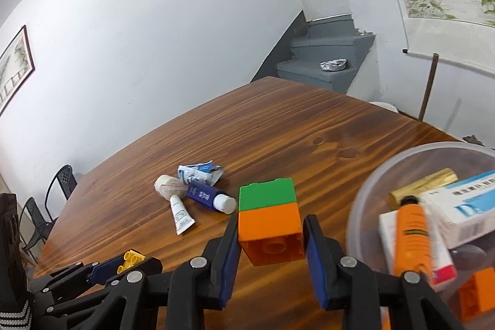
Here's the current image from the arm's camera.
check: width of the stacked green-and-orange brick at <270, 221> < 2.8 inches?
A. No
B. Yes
B. Yes
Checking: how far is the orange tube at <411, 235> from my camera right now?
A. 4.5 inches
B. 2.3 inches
A. 4.5 inches
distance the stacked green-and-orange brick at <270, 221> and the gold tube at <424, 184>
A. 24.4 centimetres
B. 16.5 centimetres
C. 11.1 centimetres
B. 16.5 centimetres
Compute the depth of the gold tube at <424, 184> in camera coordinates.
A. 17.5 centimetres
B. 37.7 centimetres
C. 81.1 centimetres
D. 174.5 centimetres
A. 17.5 centimetres
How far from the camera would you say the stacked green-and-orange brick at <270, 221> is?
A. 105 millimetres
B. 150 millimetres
A. 105 millimetres
